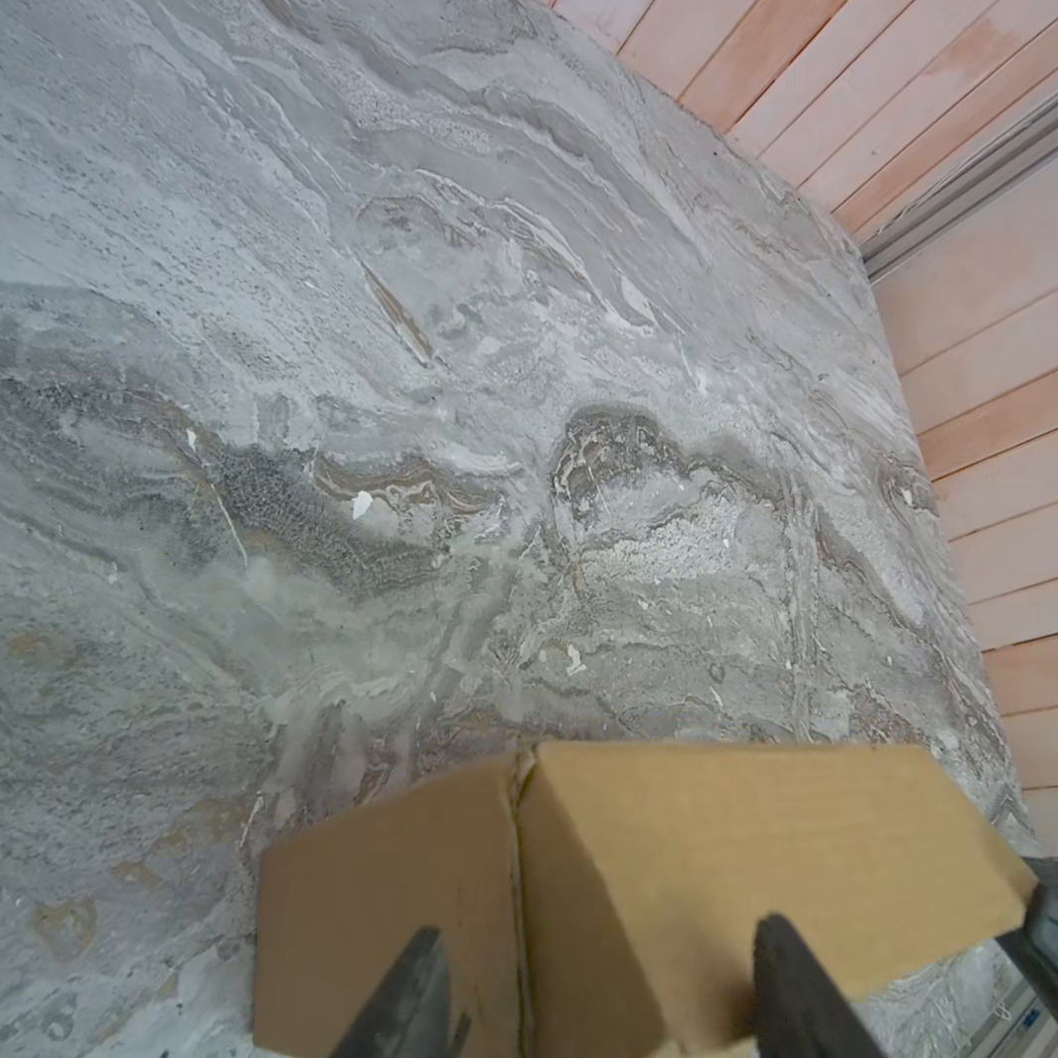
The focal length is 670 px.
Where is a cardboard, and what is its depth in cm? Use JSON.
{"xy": [594, 866], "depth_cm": 10.2}
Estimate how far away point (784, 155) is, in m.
0.651
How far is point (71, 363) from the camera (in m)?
0.220
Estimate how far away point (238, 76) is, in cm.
29.2
